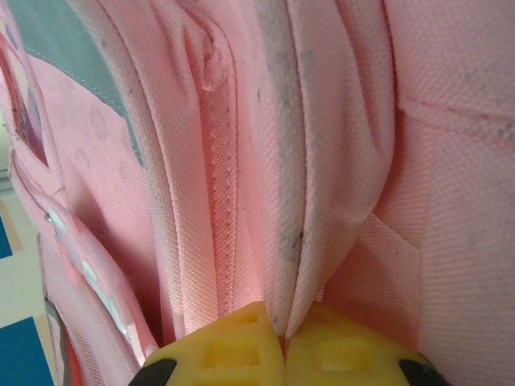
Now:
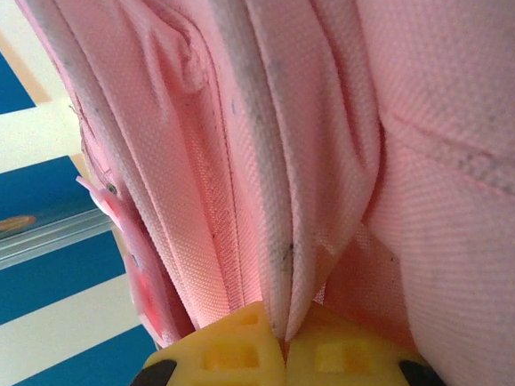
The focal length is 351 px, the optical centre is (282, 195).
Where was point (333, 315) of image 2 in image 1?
on the gripper
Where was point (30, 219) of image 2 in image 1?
out of view
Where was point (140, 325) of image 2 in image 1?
[24, 321]
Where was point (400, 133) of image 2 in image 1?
moved
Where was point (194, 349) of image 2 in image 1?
on the gripper
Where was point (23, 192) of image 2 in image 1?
out of view
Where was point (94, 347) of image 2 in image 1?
out of view
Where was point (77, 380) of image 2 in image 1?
out of view
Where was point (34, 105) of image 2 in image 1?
out of view
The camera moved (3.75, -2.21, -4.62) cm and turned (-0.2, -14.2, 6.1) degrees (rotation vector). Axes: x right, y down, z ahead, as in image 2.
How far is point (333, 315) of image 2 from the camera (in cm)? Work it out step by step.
Match in image 1: it moves with the camera, so can't triangulate
Depth ≈ 8.1 cm
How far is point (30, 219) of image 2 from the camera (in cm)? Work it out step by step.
Match in image 1: out of view, so can't triangulate
Depth ≈ 62.6 cm
